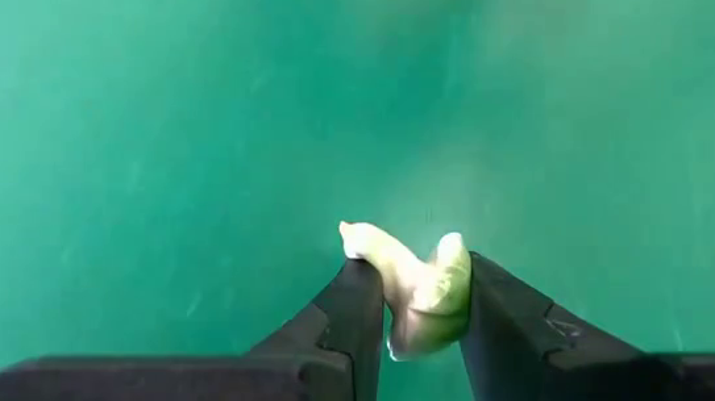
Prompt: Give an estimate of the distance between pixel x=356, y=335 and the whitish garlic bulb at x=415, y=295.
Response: 0.9 inches

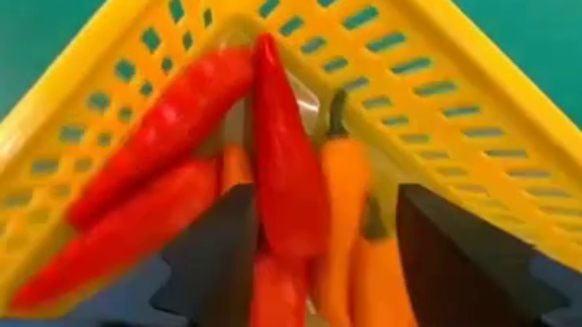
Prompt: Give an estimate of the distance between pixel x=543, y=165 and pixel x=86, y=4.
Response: 4.4 inches

